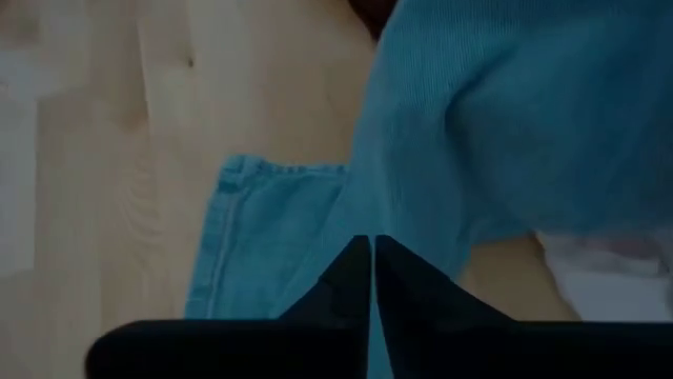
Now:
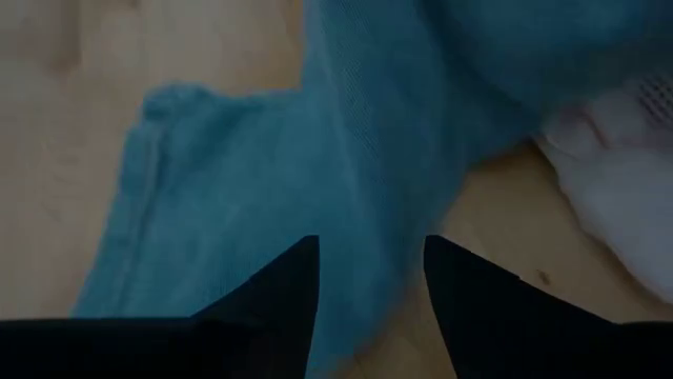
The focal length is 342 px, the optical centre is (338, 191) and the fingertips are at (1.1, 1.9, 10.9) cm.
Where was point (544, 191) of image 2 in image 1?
[533, 266]
